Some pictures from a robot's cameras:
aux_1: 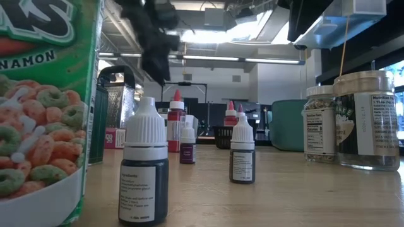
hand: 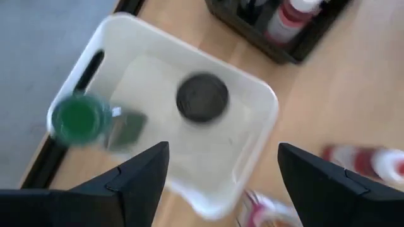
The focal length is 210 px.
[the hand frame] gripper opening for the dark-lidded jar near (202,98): 4.2 centimeters
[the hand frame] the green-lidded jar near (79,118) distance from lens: 16.1 centimeters
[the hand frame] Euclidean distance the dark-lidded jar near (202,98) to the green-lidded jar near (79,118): 9.9 centimeters
